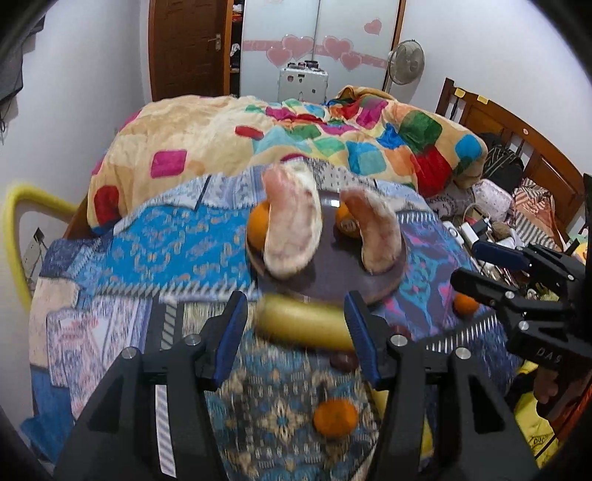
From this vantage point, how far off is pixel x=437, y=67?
111.5 centimeters.
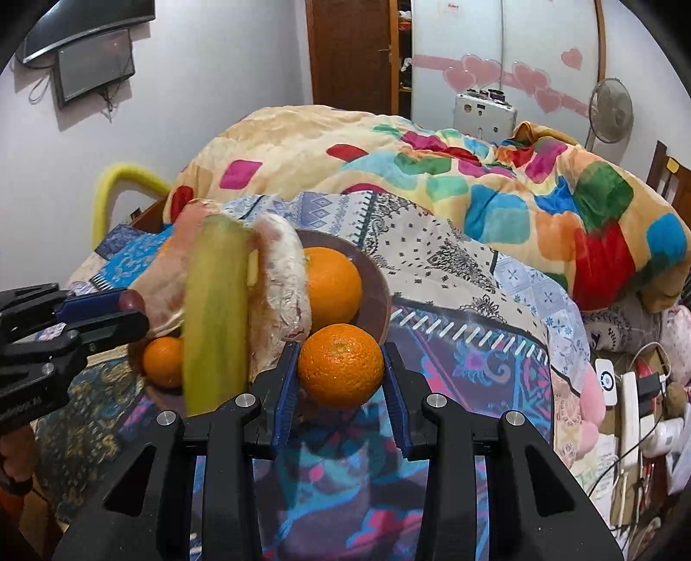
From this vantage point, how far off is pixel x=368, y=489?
10.9 centimeters.
